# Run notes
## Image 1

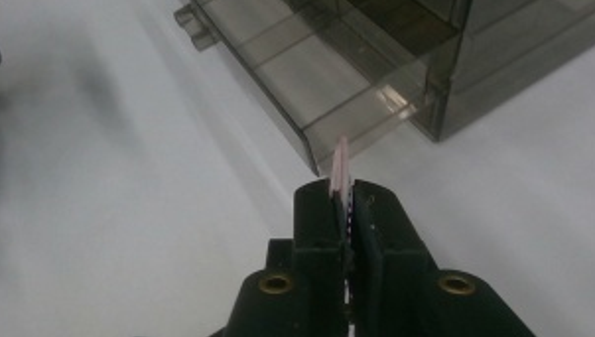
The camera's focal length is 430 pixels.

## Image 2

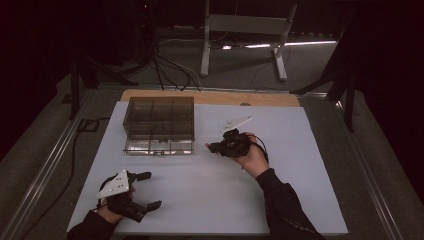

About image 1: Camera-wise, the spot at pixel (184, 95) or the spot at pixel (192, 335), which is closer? Of the two, the spot at pixel (184, 95) and the spot at pixel (192, 335), the one nearest the camera is the spot at pixel (192, 335).
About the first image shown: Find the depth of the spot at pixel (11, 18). The spot at pixel (11, 18) sits 35.4 centimeters from the camera.
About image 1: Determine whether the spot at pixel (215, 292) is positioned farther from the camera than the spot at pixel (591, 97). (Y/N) N.
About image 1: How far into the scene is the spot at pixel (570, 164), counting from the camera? The spot at pixel (570, 164) is at a depth of 21.3 centimeters.
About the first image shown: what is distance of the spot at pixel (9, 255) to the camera The spot at pixel (9, 255) sits 22.9 centimeters from the camera.
